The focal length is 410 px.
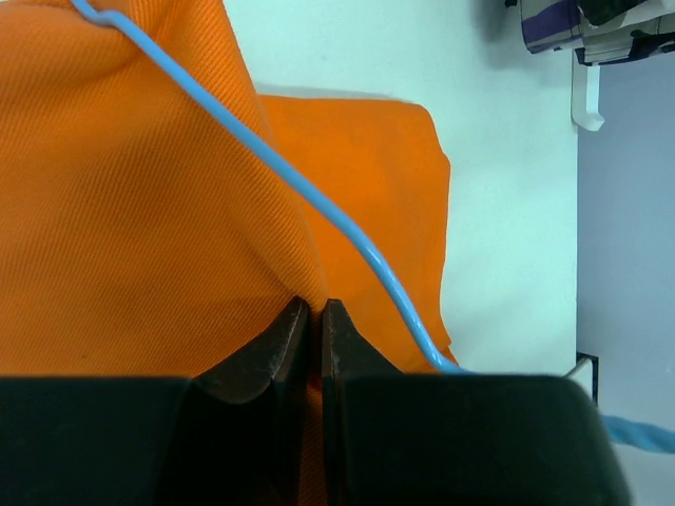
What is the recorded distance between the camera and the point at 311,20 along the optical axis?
0.288 m

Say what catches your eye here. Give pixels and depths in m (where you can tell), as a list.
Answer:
- trousers (137,210): 0.161 m
- hanger wire (317,200)

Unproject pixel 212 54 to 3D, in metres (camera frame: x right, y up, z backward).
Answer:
(-0.041, 0.069, -0.138)

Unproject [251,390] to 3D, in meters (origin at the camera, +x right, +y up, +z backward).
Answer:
(-0.014, -0.022, -0.069)

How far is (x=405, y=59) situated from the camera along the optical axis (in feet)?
1.136

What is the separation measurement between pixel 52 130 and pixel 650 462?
84.2 cm

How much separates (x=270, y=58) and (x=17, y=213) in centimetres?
18.0

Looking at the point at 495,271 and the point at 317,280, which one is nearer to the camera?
the point at 317,280

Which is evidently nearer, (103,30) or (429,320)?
(103,30)

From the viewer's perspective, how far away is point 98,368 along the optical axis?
0.173m

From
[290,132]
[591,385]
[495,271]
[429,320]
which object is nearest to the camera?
[290,132]

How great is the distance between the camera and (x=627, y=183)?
569 mm

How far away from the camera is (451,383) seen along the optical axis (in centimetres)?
3.4

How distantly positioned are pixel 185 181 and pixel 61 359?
9.8cm

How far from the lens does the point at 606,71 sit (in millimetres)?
556

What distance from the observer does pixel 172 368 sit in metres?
0.162

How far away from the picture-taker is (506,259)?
47.4 centimetres

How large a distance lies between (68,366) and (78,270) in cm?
4.4
